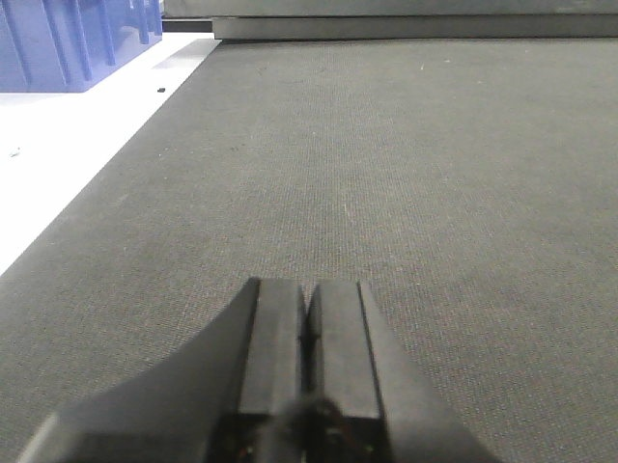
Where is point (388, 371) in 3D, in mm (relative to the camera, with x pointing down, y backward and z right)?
(27, -80, 15)

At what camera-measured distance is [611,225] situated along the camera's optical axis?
35.4cm

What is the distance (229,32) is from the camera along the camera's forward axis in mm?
1031

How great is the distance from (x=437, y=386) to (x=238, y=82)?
583 millimetres

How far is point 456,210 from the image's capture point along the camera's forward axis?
378 millimetres

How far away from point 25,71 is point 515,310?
0.779 metres

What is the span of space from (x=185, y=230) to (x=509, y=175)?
28.6 centimetres

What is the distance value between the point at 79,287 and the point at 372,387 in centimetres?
28.4

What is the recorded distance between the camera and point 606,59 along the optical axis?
77.5cm

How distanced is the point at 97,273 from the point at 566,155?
431mm

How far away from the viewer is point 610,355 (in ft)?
0.797

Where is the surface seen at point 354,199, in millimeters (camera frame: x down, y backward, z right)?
(-10, -402, 48)

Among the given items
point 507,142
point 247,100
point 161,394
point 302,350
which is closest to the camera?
point 161,394

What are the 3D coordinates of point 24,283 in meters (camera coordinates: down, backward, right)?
(0.049, -0.324, -0.184)

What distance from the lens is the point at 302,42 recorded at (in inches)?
38.72

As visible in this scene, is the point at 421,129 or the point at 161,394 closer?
the point at 161,394

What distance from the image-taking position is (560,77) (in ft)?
2.244

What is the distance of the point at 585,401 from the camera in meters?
0.236

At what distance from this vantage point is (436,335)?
26.8cm

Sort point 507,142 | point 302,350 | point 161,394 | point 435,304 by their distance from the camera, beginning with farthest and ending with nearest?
1. point 507,142
2. point 435,304
3. point 302,350
4. point 161,394

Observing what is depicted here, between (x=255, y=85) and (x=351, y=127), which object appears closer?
(x=351, y=127)

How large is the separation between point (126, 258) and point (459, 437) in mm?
309

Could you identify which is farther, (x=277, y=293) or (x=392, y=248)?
(x=392, y=248)
